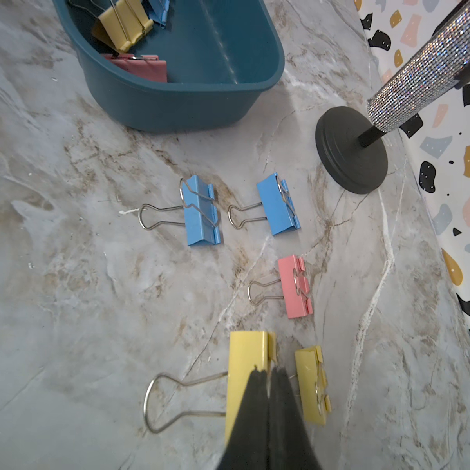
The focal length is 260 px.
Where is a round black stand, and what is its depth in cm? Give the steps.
Location: (355, 163)
Edges: (318, 121), (384, 178)
Size in pixels = √((384 - 318)² + (178 - 121)²) = 87 px
Physical size ≈ 10.9 cm
Depth = focal length · physical size / size in pixels = 260 · 10.9 / 87 = 32.6 cm
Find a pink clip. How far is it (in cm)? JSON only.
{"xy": [143, 65], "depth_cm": 21.6}
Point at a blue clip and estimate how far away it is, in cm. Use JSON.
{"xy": [276, 201], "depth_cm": 24.6}
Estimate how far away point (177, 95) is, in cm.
18.0
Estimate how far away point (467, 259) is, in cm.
39.7
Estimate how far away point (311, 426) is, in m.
0.223
